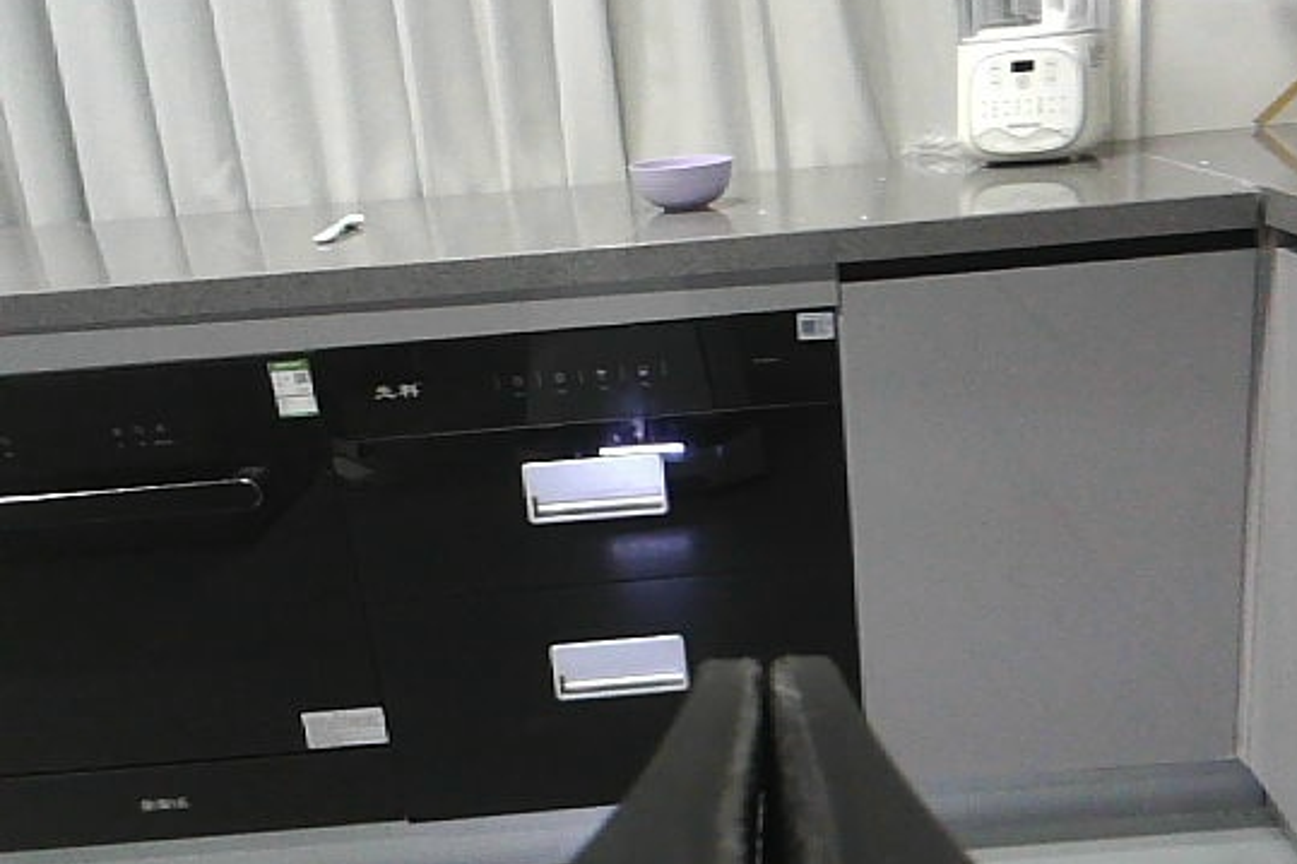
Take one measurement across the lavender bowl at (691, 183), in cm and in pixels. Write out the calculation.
Actual size: about 12.3 cm
Edges: (633, 189), (731, 179)
Size in the image = sqrt((731 - 633)^2 + (189 - 179)^2) = 99 px
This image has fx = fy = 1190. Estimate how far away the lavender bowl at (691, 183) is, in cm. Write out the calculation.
Distance = focal length * actual size / size in the image = 1190 * 12.3 / 99 = 147.8 cm
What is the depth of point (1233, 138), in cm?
173.6
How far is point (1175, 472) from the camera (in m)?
1.368
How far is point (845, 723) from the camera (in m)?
0.101
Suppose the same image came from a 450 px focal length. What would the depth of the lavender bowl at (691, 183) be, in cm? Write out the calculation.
Distance = focal length * actual size / size in the image = 450 * 12.3 / 99 = 55.9 cm
